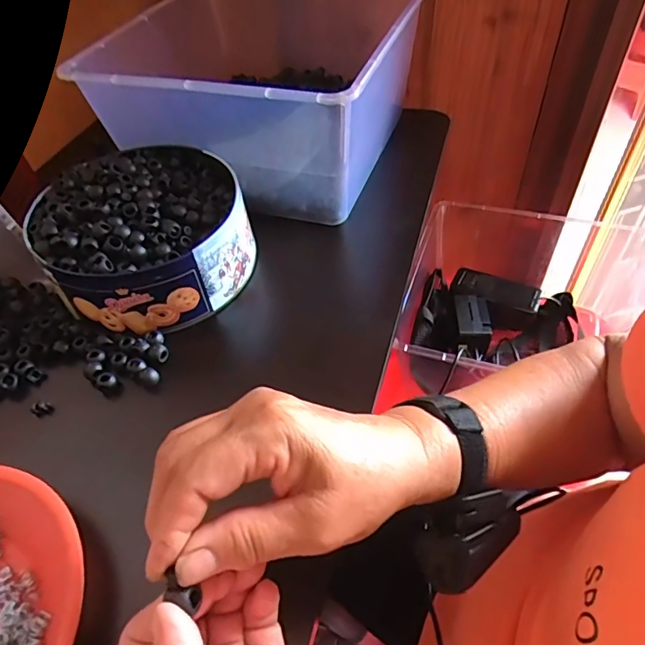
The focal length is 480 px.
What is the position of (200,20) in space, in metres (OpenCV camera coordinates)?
(-0.157, -0.388, 0.621)

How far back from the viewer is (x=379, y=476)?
0.22m

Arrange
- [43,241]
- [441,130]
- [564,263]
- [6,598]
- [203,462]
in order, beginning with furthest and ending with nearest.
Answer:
[564,263], [441,130], [43,241], [6,598], [203,462]

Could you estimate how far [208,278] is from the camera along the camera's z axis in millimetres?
400

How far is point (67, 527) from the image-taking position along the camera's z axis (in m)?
0.29

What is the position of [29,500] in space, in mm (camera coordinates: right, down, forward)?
(-186, 113, 306)

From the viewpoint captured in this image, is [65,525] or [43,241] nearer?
[65,525]

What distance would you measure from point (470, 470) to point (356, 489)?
3.32 inches

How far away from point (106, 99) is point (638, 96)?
8.292ft

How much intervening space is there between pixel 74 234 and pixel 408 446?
0.32 m

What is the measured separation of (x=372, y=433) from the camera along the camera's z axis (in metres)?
0.23

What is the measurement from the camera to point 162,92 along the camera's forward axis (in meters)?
0.42

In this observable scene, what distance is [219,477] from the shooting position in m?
0.19

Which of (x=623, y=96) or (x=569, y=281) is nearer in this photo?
(x=569, y=281)

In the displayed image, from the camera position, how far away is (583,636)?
0.643 feet

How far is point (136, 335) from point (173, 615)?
26.4cm

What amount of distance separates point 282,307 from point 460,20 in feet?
1.43

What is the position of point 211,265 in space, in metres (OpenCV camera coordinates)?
(-0.091, -0.047, 0.395)

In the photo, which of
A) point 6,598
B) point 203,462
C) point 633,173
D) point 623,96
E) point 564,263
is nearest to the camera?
point 203,462

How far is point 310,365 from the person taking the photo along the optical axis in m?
0.57

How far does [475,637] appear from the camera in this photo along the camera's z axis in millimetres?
287

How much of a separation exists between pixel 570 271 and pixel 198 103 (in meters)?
0.67
